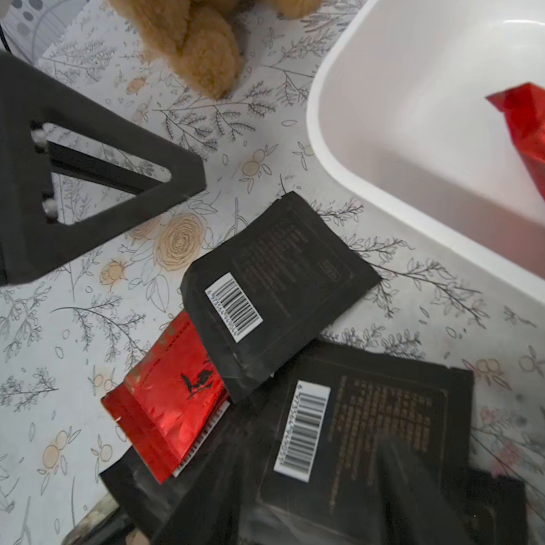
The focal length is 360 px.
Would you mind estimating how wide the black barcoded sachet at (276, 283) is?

8.7 centimeters

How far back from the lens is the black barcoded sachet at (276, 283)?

19.0 centimeters

